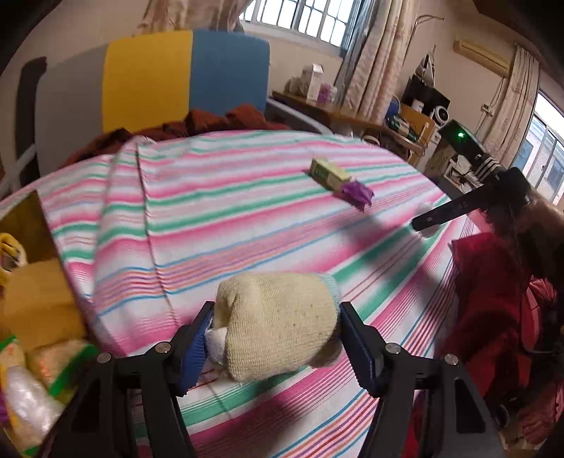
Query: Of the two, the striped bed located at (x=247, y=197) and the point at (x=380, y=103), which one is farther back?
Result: point at (x=380, y=103)
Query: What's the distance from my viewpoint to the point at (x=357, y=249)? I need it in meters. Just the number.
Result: 0.253
